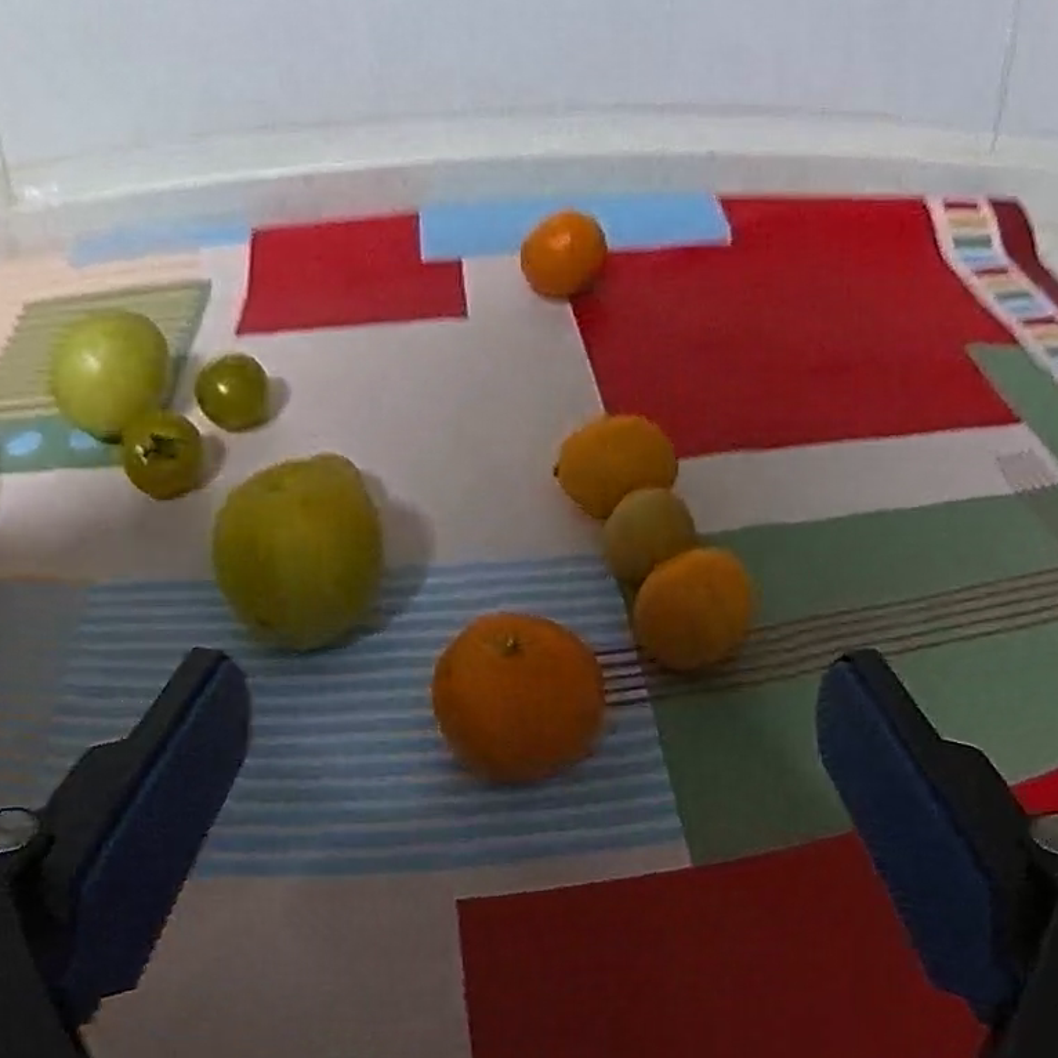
Please report the distance between the lens and the yellowish fruit near (x=294, y=531).
Approximately 212 millimetres
Estimate the orange near (x=517, y=692)'s real width, not how big it looks in the image.
Approximately 41 millimetres
